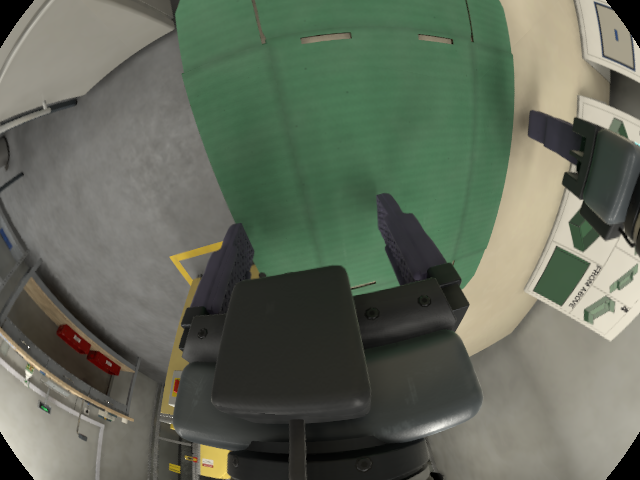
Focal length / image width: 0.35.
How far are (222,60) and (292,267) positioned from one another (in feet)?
0.574

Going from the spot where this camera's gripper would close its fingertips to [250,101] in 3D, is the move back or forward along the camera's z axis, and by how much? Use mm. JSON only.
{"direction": "back", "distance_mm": 40}

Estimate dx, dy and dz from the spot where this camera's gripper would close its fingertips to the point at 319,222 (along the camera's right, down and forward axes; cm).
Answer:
(0.6, -0.3, 2.1)

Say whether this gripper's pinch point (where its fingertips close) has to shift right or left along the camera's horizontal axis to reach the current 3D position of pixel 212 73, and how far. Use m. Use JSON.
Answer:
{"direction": "left", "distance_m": 0.060}

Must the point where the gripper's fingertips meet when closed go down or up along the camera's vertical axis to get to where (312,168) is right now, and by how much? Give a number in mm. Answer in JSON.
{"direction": "up", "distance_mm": 39}

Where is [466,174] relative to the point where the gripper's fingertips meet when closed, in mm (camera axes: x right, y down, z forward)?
(140, -49, 11)

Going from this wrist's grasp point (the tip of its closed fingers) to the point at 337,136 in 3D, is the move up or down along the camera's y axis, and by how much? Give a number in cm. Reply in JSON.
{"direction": "up", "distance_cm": 5.8}

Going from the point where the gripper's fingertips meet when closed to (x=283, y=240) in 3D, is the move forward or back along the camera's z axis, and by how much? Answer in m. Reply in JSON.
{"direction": "forward", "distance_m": 0.026}

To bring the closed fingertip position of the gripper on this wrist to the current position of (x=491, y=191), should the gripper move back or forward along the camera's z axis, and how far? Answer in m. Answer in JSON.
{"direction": "forward", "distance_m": 0.025}

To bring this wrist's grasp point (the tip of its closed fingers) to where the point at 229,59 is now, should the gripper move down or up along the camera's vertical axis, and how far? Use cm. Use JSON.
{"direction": "up", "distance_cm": 9.9}

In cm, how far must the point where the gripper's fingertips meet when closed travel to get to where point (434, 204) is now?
11.5

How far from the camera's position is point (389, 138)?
14.4cm

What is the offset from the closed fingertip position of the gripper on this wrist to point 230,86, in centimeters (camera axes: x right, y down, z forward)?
(-4.9, -8.4, -4.9)

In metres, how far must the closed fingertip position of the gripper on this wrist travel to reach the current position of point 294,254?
0.047

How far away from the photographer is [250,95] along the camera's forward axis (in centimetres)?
11.5

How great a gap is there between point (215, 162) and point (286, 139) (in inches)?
2.03

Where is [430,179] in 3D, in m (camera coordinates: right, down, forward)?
(0.092, -0.051, 0.168)

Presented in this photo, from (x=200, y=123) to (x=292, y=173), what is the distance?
0.242 ft

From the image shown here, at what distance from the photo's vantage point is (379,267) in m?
0.220

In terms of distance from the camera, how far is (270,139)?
0.442 ft
